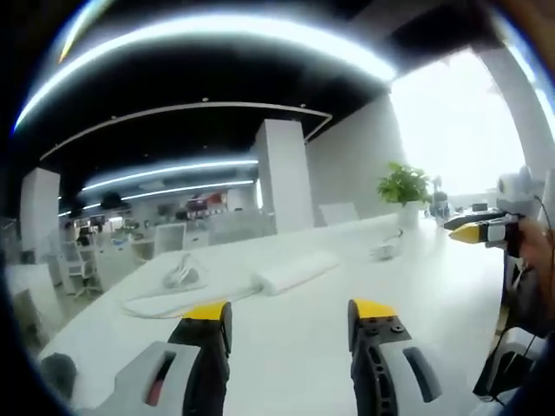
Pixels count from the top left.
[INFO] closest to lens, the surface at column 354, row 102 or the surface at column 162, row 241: The surface at column 162, row 241
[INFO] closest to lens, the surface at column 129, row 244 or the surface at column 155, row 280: The surface at column 155, row 280
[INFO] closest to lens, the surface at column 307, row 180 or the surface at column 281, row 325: The surface at column 281, row 325
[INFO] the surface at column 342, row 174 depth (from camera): 10.2 ft
